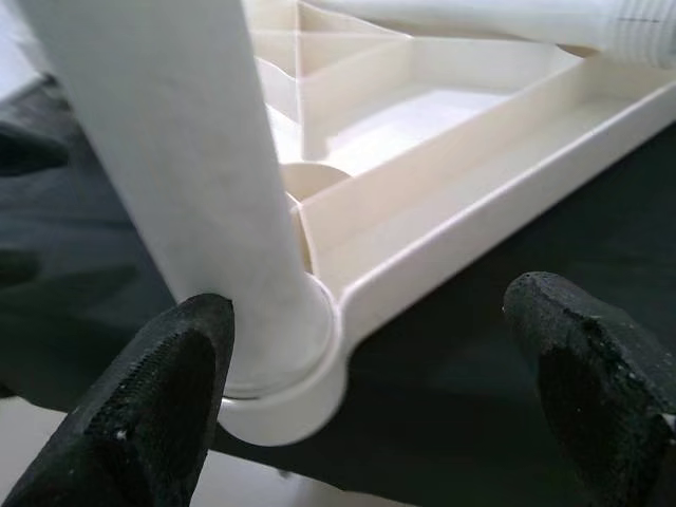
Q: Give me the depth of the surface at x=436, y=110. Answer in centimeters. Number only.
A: 27.4
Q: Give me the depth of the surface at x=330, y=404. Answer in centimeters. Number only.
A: 14.2
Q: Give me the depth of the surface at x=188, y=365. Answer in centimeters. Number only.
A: 7.4
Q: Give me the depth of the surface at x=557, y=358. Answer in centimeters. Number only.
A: 7.9
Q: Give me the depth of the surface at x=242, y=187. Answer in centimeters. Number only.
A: 8.9
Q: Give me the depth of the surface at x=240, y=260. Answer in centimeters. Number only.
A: 9.3
